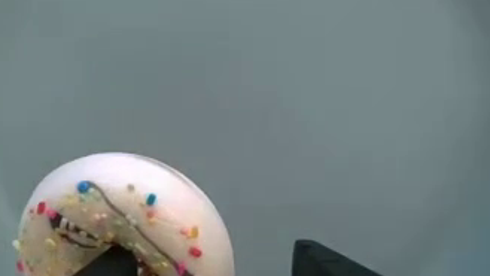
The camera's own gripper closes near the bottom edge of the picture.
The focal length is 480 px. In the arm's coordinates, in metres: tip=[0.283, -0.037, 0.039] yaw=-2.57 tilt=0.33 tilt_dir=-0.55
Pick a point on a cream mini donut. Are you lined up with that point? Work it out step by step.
Cream mini donut: pixel (137, 239)
Going straight down, the gripper lands at: (225, 268)
Error right in the image ≈ -0.017 m
Error up in the image ≈ 0.009 m
Image right, in the arm's axes = (cos(yaw), sin(yaw)) = (cos(-2.57), sin(-2.57)) = (-0.841, -0.541)
Image up, in the arm's axes = (-sin(yaw), cos(yaw)) = (0.541, -0.841)
Move = error right × image right + error up × image up = -0.017 × (-0.841, -0.541) + 0.009 × (0.541, -0.841) = (0.019, 0.002) m
New position = tip + move = (0.283, -0.037) + (0.019, 0.002) = (0.302, -0.035) m
Length of the move = √(0.019² + 0.002²) = 0.019 m
Lined up (within 0.02 m)? 0.019 < 0.02, so yes
